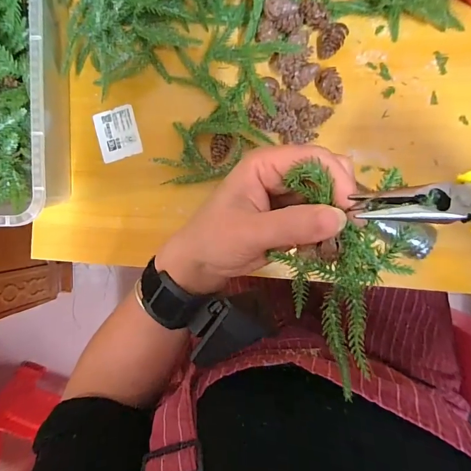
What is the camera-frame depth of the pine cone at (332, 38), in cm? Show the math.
Edges: (338, 22), (320, 59)
True size across the line of sight ≈ 4.2 cm
Size in pixels = √((338 - 320)² + (59 - 22)²) = 41 px
Focal length ≈ 360 px
Distance = focal length · true size / size in pixels = 360 · 4.2 / 41 = 36.9 cm
